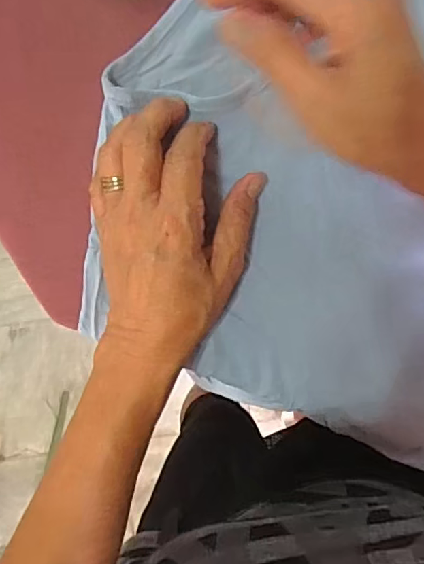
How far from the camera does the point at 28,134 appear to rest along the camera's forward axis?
0.320m

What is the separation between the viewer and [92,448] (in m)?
0.298

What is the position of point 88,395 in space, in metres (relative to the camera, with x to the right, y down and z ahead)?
(-0.073, 0.066, 0.312)

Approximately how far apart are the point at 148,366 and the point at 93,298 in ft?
0.216

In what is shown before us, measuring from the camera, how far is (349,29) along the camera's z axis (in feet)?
0.684

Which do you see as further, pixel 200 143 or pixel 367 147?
pixel 200 143

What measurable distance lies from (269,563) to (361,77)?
201 millimetres

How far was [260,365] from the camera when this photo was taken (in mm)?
346

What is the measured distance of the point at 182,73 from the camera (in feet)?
1.021

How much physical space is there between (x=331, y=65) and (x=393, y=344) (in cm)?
19.5

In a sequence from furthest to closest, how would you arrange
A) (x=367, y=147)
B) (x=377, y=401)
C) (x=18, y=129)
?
1. (x=377, y=401)
2. (x=18, y=129)
3. (x=367, y=147)

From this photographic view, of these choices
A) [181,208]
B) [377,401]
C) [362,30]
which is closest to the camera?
[362,30]

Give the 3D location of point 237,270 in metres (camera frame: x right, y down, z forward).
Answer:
(0.015, -0.007, 0.311)

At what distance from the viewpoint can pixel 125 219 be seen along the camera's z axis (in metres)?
0.284

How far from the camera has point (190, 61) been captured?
0.309 metres

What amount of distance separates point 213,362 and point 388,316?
0.380 feet

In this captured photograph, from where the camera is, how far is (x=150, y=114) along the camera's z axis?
0.940 feet

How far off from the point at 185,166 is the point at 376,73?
0.110 metres

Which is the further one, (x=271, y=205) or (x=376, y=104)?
(x=271, y=205)

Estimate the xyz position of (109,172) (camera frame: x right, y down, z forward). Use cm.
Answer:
(-5.8, -6.3, 29.3)

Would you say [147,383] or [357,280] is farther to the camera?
[357,280]

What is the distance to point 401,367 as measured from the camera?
13.74 inches

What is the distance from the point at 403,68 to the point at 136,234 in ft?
0.499
